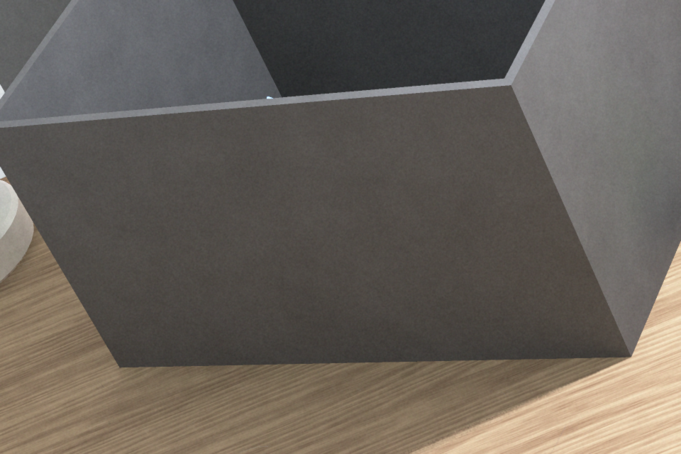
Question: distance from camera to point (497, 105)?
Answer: 152 centimeters

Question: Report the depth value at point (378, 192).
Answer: 161 centimeters

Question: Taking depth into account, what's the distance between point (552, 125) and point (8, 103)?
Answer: 40 centimeters

